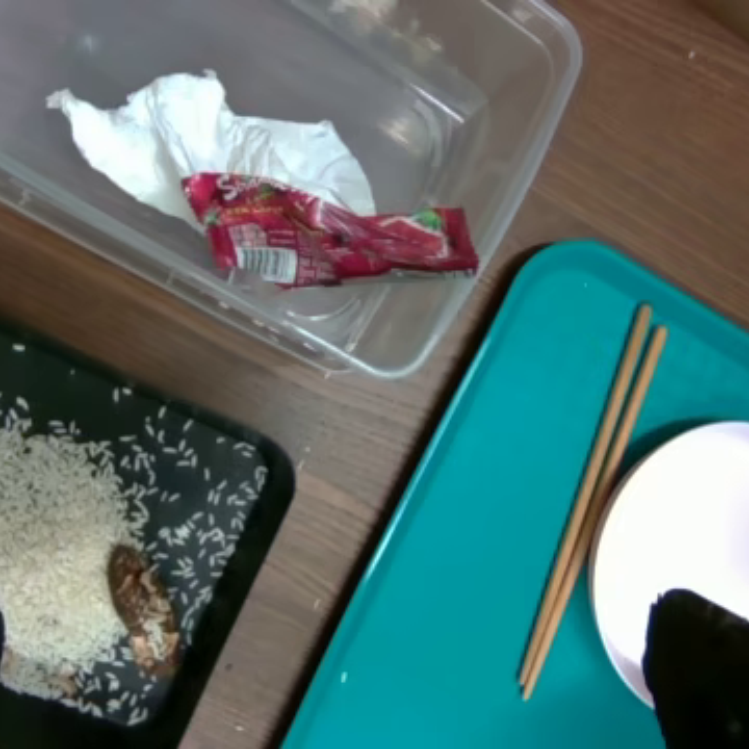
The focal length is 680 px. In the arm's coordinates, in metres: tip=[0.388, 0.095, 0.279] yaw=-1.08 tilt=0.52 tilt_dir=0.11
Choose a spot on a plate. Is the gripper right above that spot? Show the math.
Plate: at (729, 529)
Going straight down, the gripper lands at: (218, 447)
Gap right in the picture ≈ 0.321 m
Gap up in the picture ≈ -0.055 m
Picture right, in the arm's axes = (cos(yaw), sin(yaw)) = (cos(-1.08), sin(-1.08)) = (0.471, -0.882)
Picture up, in the arm's axes = (-sin(yaw), cos(yaw)) = (0.882, 0.471)
Move = gap right × picture right + gap up × picture up = 0.321 × (0.471, -0.882) + (-0.055) × (0.882, 0.471) = (0.103, -0.309) m
New position = tip + move = (0.388, 0.095) + (0.103, -0.309) = (0.491, -0.214) m
Distance to move = √(0.103² + (-0.309)²) = 0.326 m
Lined up (within 0.02 m)? 0.326 ≥ 0.02, so no
